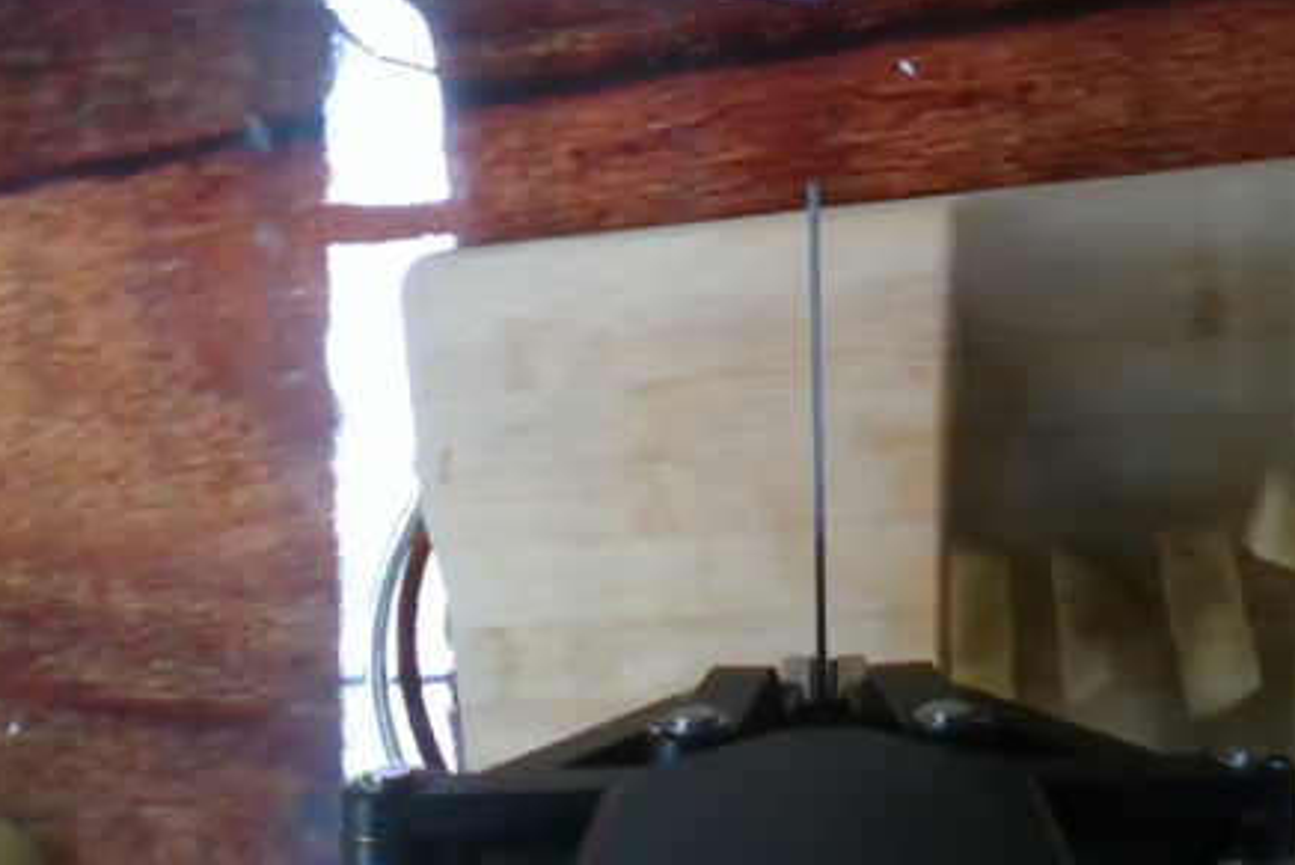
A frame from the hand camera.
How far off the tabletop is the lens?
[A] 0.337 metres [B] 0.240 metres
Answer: [A] 0.337 metres
